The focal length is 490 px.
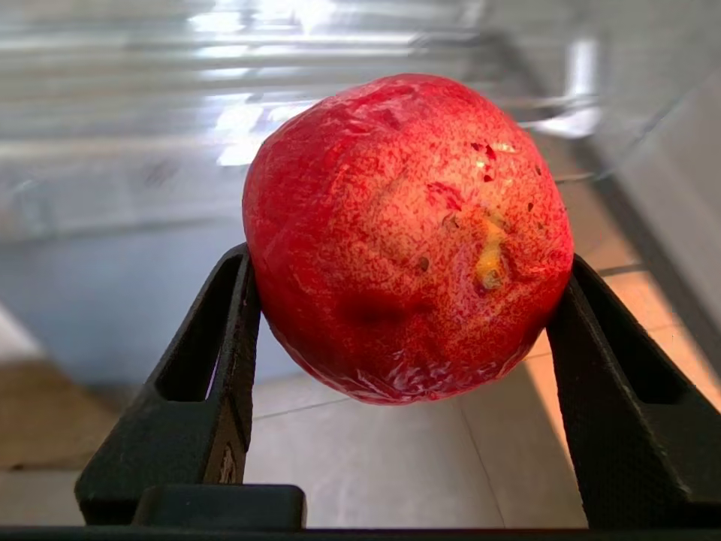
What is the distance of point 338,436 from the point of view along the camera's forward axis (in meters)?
1.100

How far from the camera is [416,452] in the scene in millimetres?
1110

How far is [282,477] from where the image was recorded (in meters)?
1.031

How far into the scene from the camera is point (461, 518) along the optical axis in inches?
40.68

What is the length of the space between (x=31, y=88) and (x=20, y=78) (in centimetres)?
1.5

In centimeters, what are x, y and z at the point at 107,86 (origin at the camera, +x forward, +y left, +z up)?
(40.6, 21.3, 15.5)

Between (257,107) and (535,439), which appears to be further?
(535,439)

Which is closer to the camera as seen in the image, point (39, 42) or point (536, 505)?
point (39, 42)

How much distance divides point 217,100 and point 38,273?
0.297m

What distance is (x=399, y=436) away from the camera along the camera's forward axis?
3.677 feet

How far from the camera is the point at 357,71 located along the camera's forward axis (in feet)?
1.545

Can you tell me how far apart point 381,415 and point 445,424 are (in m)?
0.158

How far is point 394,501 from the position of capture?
105.2 centimetres

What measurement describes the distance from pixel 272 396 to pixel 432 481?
409 millimetres

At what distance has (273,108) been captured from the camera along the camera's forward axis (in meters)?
0.434

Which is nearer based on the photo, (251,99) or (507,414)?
(251,99)

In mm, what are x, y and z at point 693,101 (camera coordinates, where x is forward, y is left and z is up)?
(307, -213, 108)
